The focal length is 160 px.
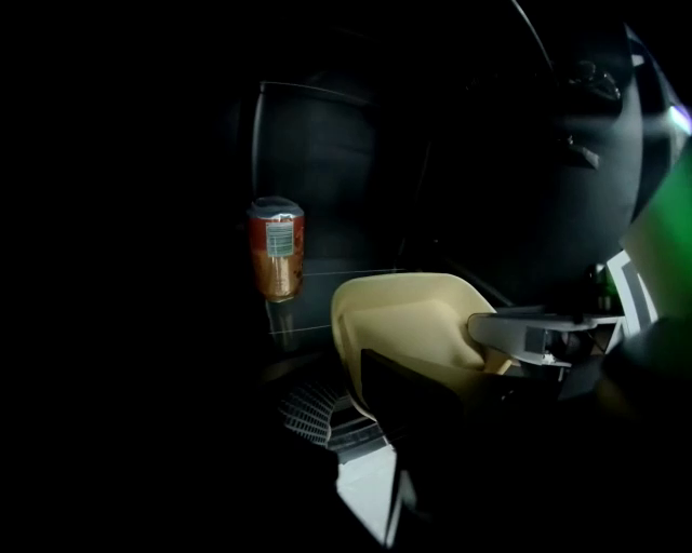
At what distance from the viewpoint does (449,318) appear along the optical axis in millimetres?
158

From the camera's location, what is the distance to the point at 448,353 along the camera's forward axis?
0.138 meters

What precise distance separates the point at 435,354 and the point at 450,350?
1.8 cm

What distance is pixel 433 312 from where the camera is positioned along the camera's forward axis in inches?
6.41

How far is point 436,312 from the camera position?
16.2 centimetres

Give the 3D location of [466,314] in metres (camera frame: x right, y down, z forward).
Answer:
(0.129, 0.045, 0.153)

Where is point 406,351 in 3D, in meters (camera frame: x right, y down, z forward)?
(0.054, 0.073, 0.139)

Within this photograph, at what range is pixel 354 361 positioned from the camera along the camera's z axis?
12.9 centimetres

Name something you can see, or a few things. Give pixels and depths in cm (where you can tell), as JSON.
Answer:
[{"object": "orange drink can", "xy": [276, 250]}, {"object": "beige plastic container", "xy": [406, 324], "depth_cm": 15.4}]

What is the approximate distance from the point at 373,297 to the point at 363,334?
0.036 metres

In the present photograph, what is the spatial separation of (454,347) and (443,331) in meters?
0.020

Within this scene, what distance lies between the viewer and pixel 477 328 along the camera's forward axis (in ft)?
0.458

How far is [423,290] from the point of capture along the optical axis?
166 millimetres

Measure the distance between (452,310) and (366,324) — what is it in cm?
10.1

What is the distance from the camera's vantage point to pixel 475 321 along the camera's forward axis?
0.140 m
